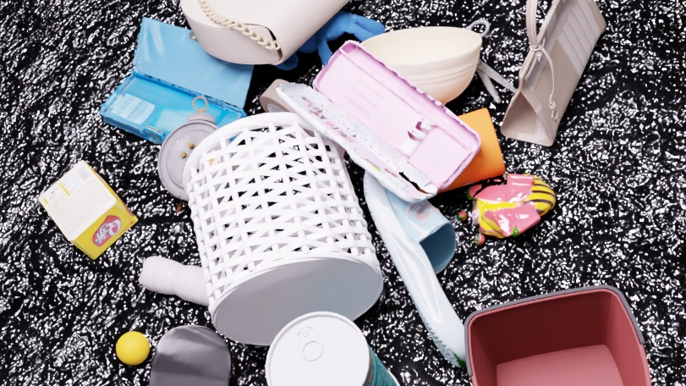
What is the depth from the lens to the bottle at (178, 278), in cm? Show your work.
Edge pixels: (139, 275), (208, 295)
Real size across the line of sight ~ 8.8 cm
Apparent size = sqrt((208 - 139)**2 + (295 - 275)**2) = 72 px
Focal length ~ 780 px
Distance = focal length * real size / apparent size = 780 * 8.8 / 72 = 95.3 cm
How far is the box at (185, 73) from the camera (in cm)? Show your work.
Edge pixels: (132, 61), (245, 114)
Real size across the line of sight ~ 17.8 cm
Apparent size = sqrt((245 - 132)**2 + (114 - 61)**2) = 125 px
Distance = focal length * real size / apparent size = 780 * 17.8 / 125 = 111.1 cm
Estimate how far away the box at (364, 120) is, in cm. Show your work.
Edge pixels: (319, 71), (454, 180)
Real size across the line of sight ~ 18.5 cm
Apparent size = sqrt((454 - 319)**2 + (180 - 71)**2) = 174 px
Distance = focal length * real size / apparent size = 780 * 18.5 / 174 = 82.9 cm
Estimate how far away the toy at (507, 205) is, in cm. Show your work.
Edge pixels: (469, 218), (554, 191)
Real size across the line of sight ~ 9.7 cm
Apparent size = sqrt((554 - 469)**2 + (218 - 191)**2) = 89 px
Distance = focal length * real size / apparent size = 780 * 9.7 / 89 = 85.0 cm
